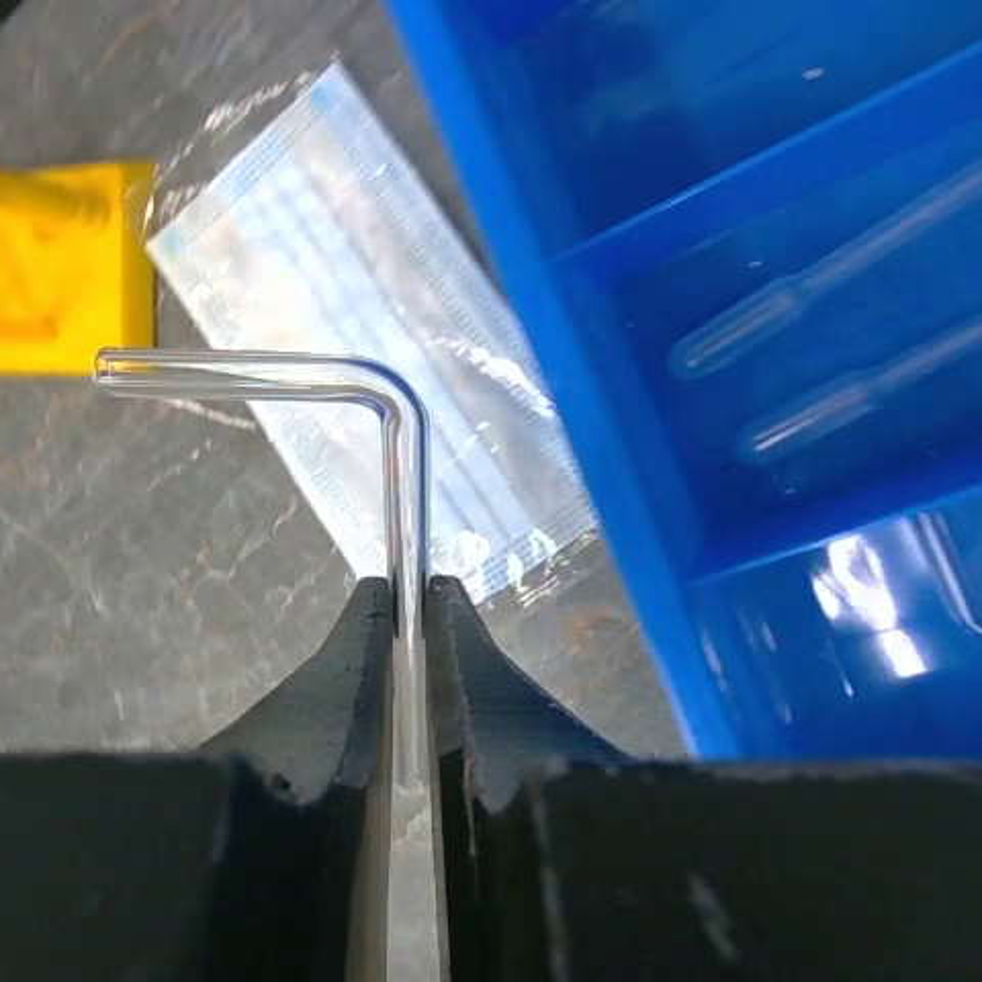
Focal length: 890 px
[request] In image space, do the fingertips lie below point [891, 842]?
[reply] No
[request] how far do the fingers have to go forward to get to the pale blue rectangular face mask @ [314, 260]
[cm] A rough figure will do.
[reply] 17 centimeters
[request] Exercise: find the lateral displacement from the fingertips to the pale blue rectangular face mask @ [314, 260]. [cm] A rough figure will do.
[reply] Left 3 centimeters
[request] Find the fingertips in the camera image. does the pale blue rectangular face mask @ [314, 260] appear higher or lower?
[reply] Higher
